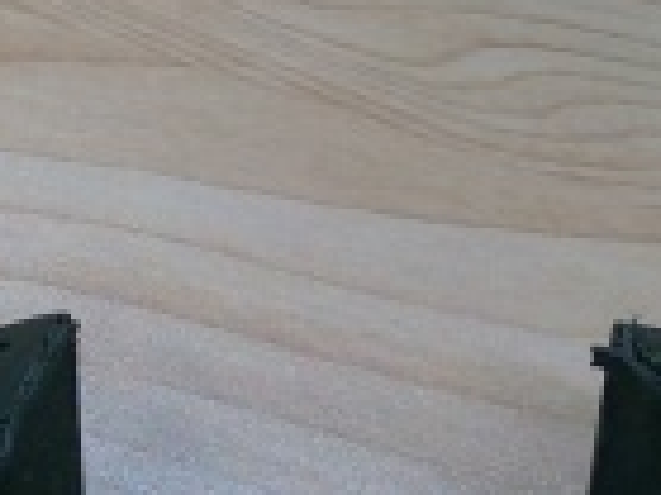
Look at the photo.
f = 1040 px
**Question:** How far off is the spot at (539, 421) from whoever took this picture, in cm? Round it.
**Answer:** 12 cm

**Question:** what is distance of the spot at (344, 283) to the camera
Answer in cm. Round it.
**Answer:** 13 cm

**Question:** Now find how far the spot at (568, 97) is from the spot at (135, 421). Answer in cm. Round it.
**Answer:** 8 cm

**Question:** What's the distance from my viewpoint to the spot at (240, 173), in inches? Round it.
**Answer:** 6 in

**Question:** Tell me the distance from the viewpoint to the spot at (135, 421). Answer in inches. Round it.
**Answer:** 5 in

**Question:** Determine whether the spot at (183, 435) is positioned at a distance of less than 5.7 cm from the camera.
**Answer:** nope

